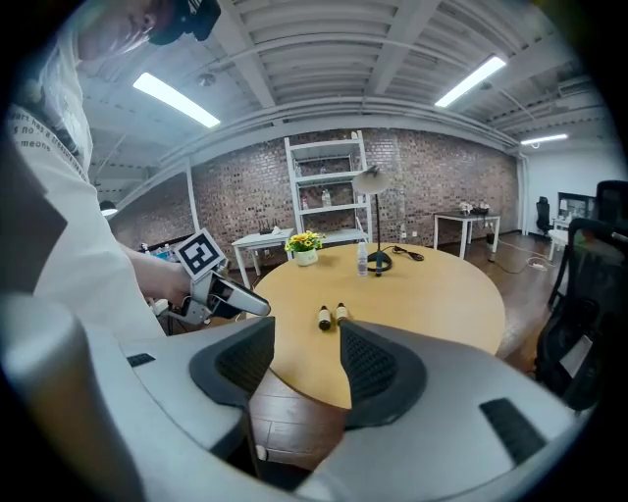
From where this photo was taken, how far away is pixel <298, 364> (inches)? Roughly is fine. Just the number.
10

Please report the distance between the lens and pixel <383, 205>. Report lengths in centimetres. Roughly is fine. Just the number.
251

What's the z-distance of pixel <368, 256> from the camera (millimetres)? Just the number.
768

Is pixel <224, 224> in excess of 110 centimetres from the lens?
yes

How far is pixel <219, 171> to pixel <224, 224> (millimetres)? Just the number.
1076

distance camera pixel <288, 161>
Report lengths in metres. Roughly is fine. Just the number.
1.78

